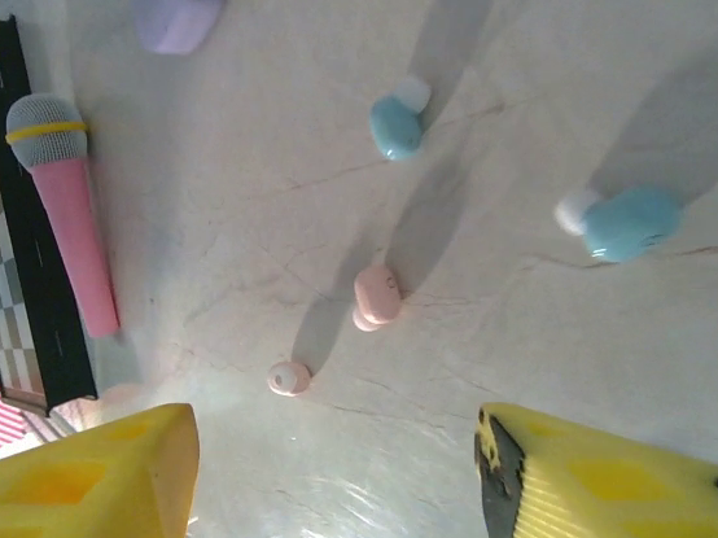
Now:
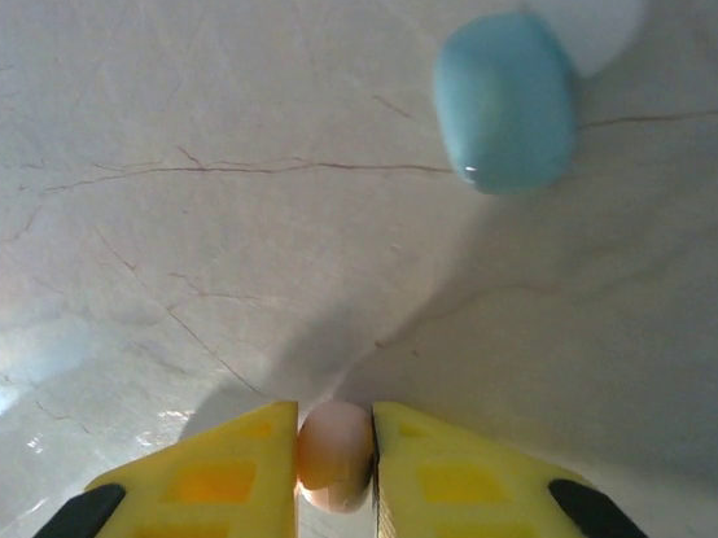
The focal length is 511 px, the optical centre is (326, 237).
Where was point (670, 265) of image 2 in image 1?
[466, 178]
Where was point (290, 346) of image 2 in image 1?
[342, 266]
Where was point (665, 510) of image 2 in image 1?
[492, 289]
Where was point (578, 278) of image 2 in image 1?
[440, 192]
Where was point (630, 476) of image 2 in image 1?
[478, 278]
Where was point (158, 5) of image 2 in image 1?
[277, 118]
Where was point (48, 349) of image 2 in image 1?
[219, 320]
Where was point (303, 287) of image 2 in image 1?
[344, 232]
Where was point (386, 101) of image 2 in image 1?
[366, 139]
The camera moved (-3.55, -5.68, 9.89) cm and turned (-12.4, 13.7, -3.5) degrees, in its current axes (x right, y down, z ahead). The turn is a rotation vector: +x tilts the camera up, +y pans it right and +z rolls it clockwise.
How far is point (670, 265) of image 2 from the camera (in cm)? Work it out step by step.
Same point in image 1: (466, 178)
Lens distortion: small
Corrected for the turn = (466, 178) rotated by (12.4, -13.7, 3.5) degrees = (350, 70)
Shift in x = 350 - 670 = -320 px
Pixels from centre = 350 - 326 = 24 px
Depth = (focal length · move right - pixels from centre · move ahead) / shift = (511 · (-3.55) - 24 · 9.89) / (-320) = (-1814.05 - 237.36) / (-320) = -2051.41 / (-320) = 6.4 cm
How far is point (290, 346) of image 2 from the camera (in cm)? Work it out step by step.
Same point in image 1: (342, 266)
Lens distortion: small
Corrected for the turn = (342, 266) rotated by (12.4, -13.7, 3.5) degrees = (219, 151)
Shift in y = 151 - 346 = -195 px
Pixels from centre = 151 - 237 = -86 px
Depth = (focal length · move down - pixels from centre · move ahead) / shift = (511 · (-5.68) - (-86) · 9.89) / (-195) = (-2902.48 - (-850.54)) / (-195) = -2051.94 / (-195) = 10.5 cm
